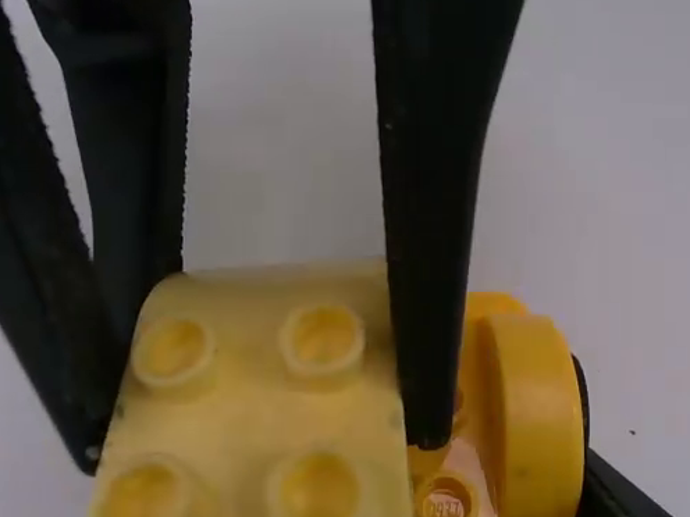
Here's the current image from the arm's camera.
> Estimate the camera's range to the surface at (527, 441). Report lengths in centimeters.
6.8
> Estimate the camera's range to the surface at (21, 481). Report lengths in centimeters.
10.6
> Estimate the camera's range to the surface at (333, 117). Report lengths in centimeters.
16.5
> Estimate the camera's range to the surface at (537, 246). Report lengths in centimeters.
13.1
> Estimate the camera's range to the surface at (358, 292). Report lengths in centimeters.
6.8
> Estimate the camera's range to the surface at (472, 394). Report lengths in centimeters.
7.7
